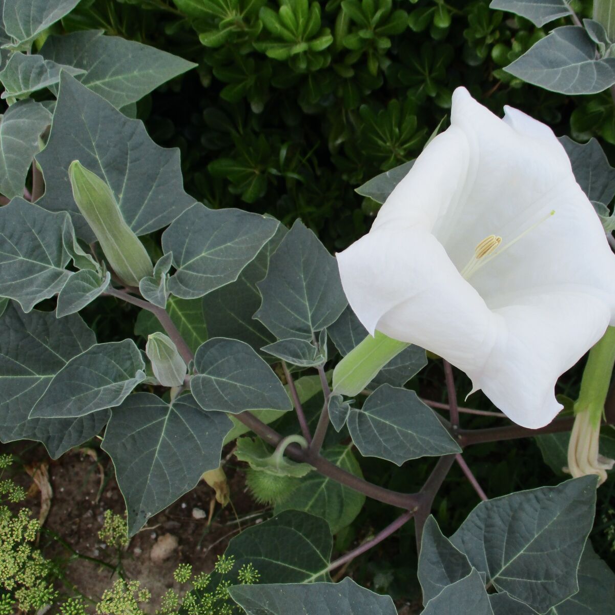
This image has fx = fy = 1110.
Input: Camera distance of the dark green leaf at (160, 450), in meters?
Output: 0.558 m
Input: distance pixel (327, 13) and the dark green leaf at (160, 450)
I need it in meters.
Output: 0.306 m
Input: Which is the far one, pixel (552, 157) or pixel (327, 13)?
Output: Pixel (327, 13)
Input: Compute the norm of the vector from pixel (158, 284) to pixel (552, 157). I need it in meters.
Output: 0.207 m
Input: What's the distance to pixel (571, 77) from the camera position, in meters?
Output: 0.540 m
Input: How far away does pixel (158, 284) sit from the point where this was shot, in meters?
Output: 0.565 m
